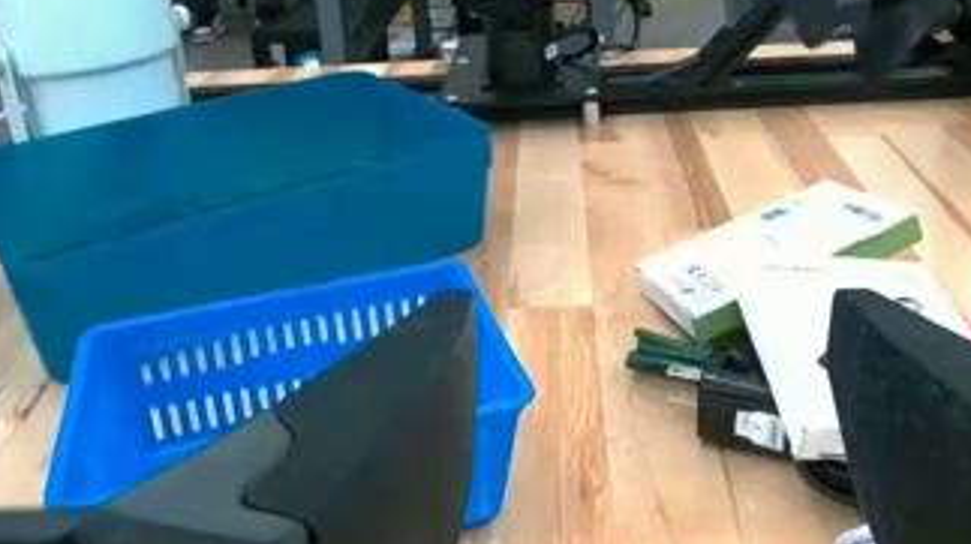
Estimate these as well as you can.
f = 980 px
What left-right shift would put the TCP in line with the basket at (178, 371)? No need to be exact. Say it as you would aloud. Left: seventeen centimetres.
Please estimate how far the basket at (178, 371) lies ahead of the gripper tips along its pointing axis. No need to be exact. Say it as you would aloud. Twenty-four centimetres.
